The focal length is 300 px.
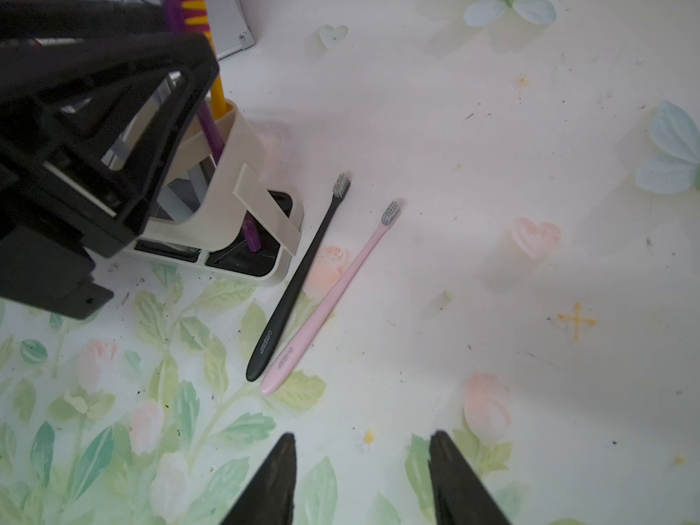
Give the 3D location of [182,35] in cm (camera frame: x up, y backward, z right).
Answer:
(8.2, -12.3, -6.5)

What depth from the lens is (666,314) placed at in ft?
0.686

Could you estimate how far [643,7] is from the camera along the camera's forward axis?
290 mm

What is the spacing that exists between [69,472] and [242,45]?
0.427m

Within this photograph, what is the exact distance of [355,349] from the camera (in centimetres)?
24.2

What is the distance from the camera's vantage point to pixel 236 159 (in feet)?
0.614

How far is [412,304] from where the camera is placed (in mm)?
245

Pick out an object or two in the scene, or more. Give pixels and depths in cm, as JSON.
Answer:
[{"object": "pink toothbrush", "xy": [326, 304], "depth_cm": 25.5}, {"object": "white toothbrush holder", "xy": [238, 209], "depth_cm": 19.4}, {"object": "black toothbrush", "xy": [299, 279], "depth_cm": 26.6}]

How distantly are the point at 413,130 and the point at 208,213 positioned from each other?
0.209 meters

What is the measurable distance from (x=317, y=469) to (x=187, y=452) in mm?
108

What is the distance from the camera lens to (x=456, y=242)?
25.4 cm

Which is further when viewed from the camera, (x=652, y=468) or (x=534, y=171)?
(x=534, y=171)

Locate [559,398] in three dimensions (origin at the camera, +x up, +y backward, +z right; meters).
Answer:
(-0.091, -0.206, 0.150)

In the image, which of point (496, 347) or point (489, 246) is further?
point (489, 246)

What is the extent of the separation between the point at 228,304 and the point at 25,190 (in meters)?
0.188

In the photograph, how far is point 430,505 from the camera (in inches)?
7.91

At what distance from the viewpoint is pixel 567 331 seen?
218 mm

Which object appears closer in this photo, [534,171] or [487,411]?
[487,411]
